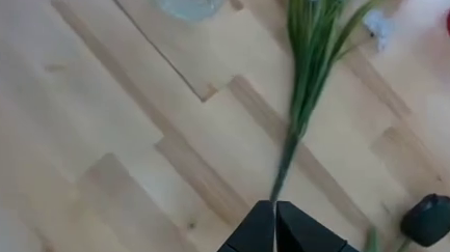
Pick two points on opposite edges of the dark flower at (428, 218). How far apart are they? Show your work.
Real size ~ 3.4 cm
Opposite edges: (417, 204), (444, 236)
Apparent size = sqrt((444 - 417)**2 + (236 - 204)**2) = 42 px
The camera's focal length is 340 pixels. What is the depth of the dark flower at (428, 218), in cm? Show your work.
Depth = focal length * real size / apparent size = 340 * 3.4 / 42 = 27.5 cm
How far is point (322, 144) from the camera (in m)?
0.306
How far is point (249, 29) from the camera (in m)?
0.307
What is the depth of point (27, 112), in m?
0.283
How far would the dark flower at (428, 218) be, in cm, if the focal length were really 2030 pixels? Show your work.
Depth = focal length * real size / apparent size = 2030 * 3.4 / 42 = 164.3 cm
